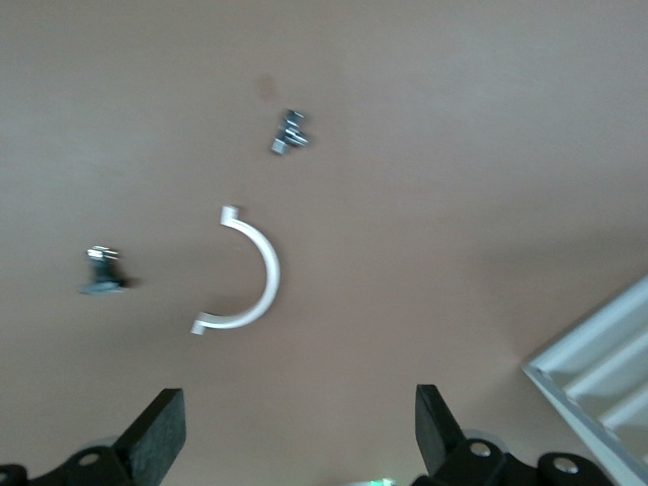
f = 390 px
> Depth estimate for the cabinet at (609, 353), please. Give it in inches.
22.1 in
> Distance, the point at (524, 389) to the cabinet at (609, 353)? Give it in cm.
13.2 cm
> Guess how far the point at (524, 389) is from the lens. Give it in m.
0.624 m
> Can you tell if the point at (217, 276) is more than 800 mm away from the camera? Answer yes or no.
No
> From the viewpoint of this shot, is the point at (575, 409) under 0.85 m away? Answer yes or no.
Yes
